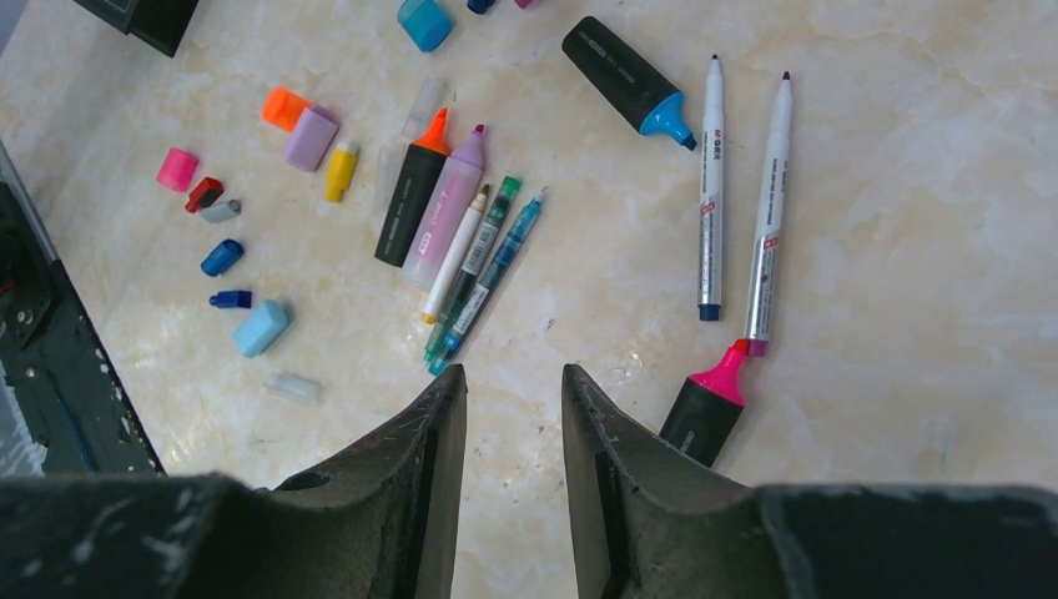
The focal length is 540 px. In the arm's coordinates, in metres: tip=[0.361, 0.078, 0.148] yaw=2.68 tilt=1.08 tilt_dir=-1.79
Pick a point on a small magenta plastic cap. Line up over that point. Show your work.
Small magenta plastic cap: pixel (181, 162)
Spot straight below the gripper: (627, 383)
Gap right in the picture: about -0.359 m
Gap up in the picture: about 0.176 m
Picture right, in the arm's axes = (cos(yaw), sin(yaw)) = (cos(2.68), sin(2.68)) = (-0.895, 0.445)
Picture up, in the arm's axes = (-sin(yaw), cos(yaw)) = (-0.445, -0.895)
Move = gap right * picture right + gap up * picture up = -0.359 * (-0.895, 0.445) + 0.176 * (-0.445, -0.895) = (0.243, -0.317) m
New position = tip + move = (0.361, 0.078) + (0.243, -0.317) = (0.604, -0.239) m
Length of the move = sqrt(0.243^2 + (-0.317)^2) = 0.399 m
Lined up already (within 0.02 m)? 0.399 >= 0.02, so no
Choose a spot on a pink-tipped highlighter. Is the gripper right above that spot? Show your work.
Pink-tipped highlighter: pixel (706, 408)
Spot straight below the gripper: (627, 383)
Gap right in the picture: about 0.039 m
Gap up in the picture: about -0.012 m
Picture right, in the arm's axes = (cos(yaw), sin(yaw)) = (cos(2.68), sin(2.68)) = (-0.895, 0.445)
Picture up, in the arm's axes = (-sin(yaw), cos(yaw)) = (-0.445, -0.895)
Move = gap right * picture right + gap up * picture up = 0.039 * (-0.895, 0.445) + (-0.012) * (-0.445, -0.895) = (-0.030, 0.028) m
New position = tip + move = (0.361, 0.078) + (-0.030, 0.028) = (0.331, 0.106) m
Length of the move = sqrt((-0.030)^2 + 0.028^2) = 0.041 m
Lined up (within 0.02 m)? 0.041 >= 0.02, so no
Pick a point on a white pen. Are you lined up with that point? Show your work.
White pen: pixel (776, 152)
Spot straight below the gripper: (627, 383)
Gap right in the picture: about 0.075 m
Gap up in the picture: about 0.104 m
Picture right, in the arm's axes = (cos(yaw), sin(yaw)) = (cos(2.68), sin(2.68)) = (-0.895, 0.445)
Picture up, in the arm's axes = (-sin(yaw), cos(yaw)) = (-0.445, -0.895)
Move = gap right * picture right + gap up * picture up = 0.075 * (-0.895, 0.445) + 0.104 * (-0.445, -0.895) = (-0.113, -0.060) m
New position = tip + move = (0.361, 0.078) + (-0.113, -0.060) = (0.248, 0.018) m
Length of the move = sqrt((-0.113)^2 + (-0.060)^2) = 0.128 m
Lined up (within 0.02 m)? 0.128 >= 0.02, so no
